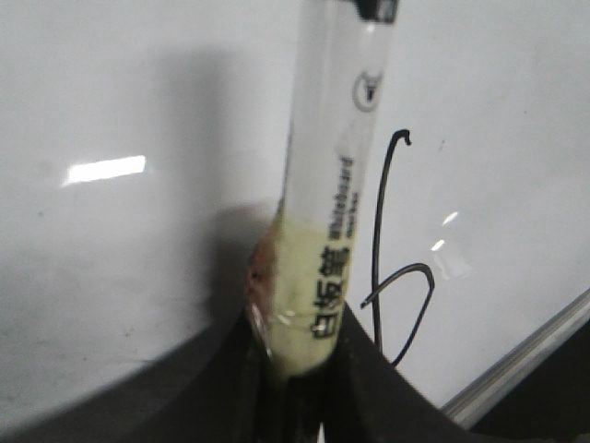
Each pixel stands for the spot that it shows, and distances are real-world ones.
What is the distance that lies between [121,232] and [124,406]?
0.05 meters

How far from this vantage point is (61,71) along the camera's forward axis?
88mm

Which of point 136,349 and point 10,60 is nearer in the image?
point 10,60

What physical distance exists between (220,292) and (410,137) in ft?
0.28

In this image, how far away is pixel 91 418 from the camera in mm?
112

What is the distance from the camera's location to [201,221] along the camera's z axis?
0.12 meters

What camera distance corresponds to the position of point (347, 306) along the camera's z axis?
0.11 m

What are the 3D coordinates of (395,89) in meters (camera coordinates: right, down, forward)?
(0.032, -0.037, 0.148)

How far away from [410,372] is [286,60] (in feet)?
0.48

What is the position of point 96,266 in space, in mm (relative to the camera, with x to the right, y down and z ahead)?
(-45, 14, 103)

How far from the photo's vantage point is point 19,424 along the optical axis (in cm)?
10.2

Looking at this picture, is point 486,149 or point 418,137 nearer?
point 418,137

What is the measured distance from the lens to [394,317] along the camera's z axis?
18.2 cm

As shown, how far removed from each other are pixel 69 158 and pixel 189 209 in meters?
0.03

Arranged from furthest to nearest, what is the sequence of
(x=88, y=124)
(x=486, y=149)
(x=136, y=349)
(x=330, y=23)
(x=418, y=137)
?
(x=486, y=149), (x=418, y=137), (x=136, y=349), (x=88, y=124), (x=330, y=23)

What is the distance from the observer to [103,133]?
9.6 centimetres

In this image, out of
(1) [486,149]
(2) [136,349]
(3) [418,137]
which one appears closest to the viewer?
(2) [136,349]

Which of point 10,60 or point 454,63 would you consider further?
point 454,63

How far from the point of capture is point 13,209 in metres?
0.09

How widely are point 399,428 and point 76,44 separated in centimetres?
8.8

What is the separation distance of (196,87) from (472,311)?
17.7 centimetres

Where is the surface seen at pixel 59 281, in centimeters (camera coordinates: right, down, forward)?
(-5.1, 1.7, 9.9)

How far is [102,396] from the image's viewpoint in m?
0.11
